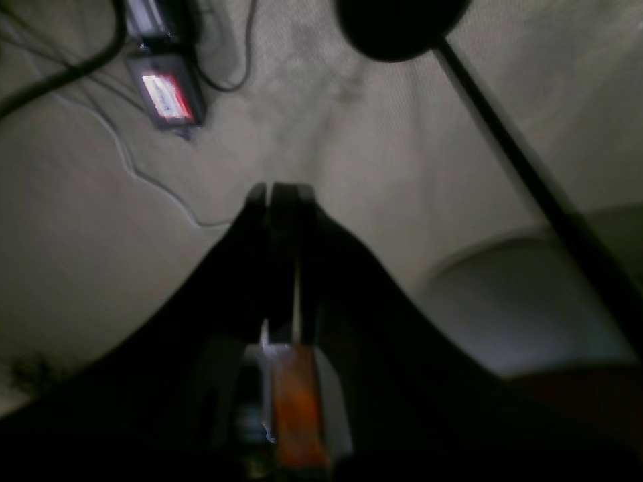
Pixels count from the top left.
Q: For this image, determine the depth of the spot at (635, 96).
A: Its depth is about 34.9 centimeters.
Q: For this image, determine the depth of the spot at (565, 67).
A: Its depth is about 32.6 centimeters.
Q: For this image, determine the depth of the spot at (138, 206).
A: Its depth is about 37.8 centimeters.
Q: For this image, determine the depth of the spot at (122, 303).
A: Its depth is about 48.6 centimeters.
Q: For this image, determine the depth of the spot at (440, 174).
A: Its depth is about 38.8 centimeters.
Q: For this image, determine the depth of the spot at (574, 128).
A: Its depth is about 36.7 centimeters.
